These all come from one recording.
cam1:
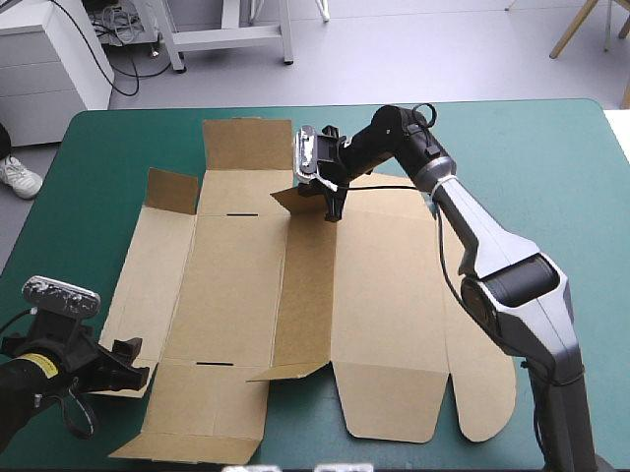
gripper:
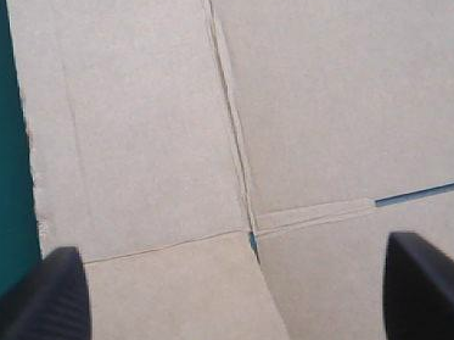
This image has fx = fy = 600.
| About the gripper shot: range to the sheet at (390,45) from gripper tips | 22.1 cm. |
